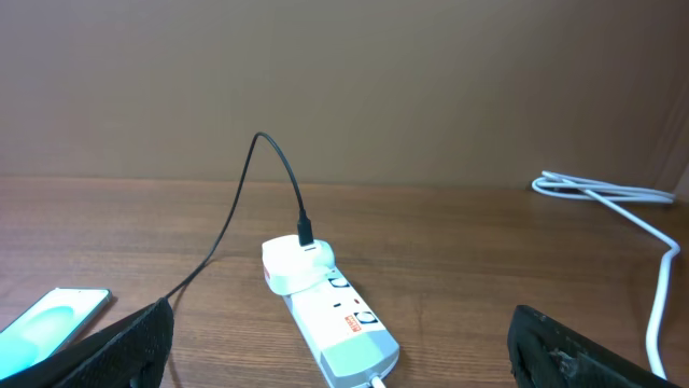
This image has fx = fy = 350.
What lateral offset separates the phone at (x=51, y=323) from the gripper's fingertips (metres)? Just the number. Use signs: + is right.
-0.276
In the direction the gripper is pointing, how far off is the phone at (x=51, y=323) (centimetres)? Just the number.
17.3
